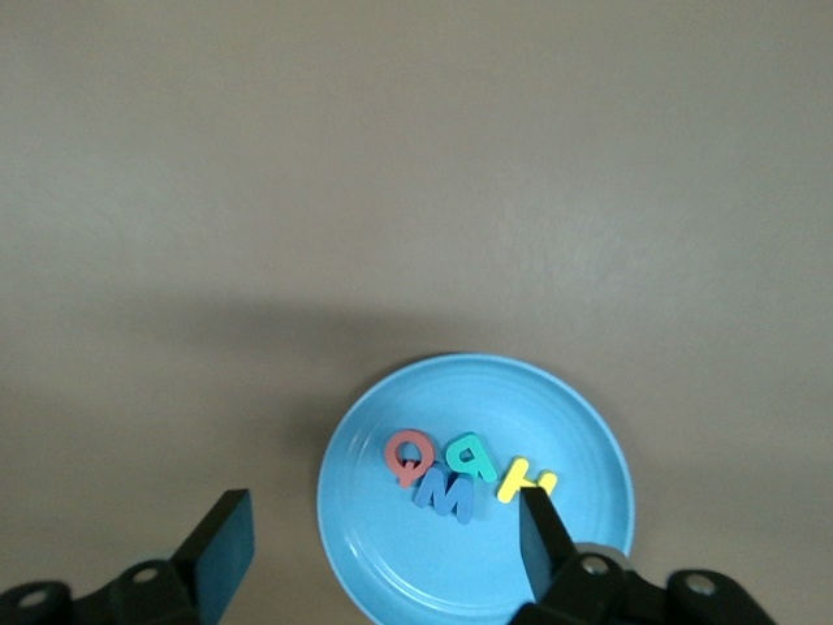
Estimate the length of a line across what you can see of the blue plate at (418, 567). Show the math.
Real size ≈ 19.5 cm
Edge pixels: (332, 566), (596, 413)
Size in pixels = √((596 − 332)² + (566 − 413)²) = 305 px
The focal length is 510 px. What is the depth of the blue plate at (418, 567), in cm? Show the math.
Distance = focal length × real size ÷ size in pixels = 510 × 19.5 ÷ 305 = 32.6 cm
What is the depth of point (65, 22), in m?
0.349
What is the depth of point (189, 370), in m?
0.352
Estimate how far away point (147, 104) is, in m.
0.346
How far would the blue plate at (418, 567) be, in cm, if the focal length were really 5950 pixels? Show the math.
Distance = focal length × real size ÷ size in pixels = 5950 × 19.5 ÷ 305 = 380.4 cm
